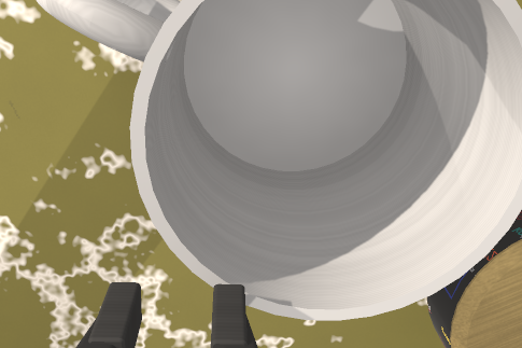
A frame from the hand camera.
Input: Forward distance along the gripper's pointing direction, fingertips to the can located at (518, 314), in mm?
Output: 58mm
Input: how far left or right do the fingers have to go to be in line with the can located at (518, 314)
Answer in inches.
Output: Right 4.4in
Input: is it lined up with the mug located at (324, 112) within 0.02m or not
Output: Nope
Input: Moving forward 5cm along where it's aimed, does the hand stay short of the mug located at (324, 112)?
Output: Yep
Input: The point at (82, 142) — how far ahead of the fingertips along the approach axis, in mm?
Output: 94mm
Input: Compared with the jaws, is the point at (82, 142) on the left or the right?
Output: Left
